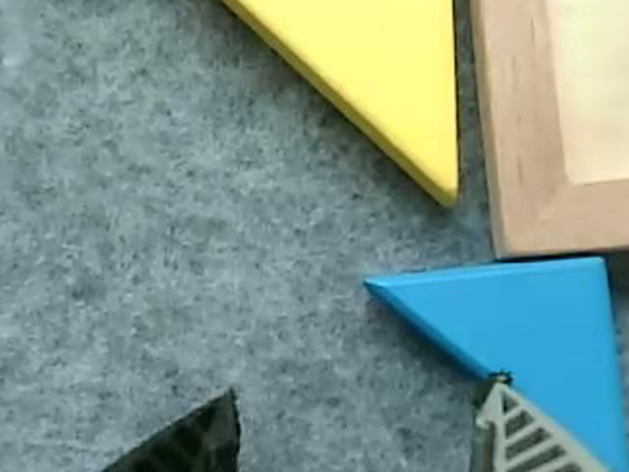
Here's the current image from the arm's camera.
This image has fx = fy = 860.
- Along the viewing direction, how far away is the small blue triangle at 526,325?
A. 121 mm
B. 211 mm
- A. 121 mm
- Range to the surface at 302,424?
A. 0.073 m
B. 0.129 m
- B. 0.129 m
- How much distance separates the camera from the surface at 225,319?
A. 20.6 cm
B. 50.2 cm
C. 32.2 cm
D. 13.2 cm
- D. 13.2 cm
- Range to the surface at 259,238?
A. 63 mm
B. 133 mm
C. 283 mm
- B. 133 mm
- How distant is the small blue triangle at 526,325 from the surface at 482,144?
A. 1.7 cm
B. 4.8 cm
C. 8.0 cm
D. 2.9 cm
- D. 2.9 cm
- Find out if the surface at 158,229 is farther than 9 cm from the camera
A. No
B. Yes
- B. Yes
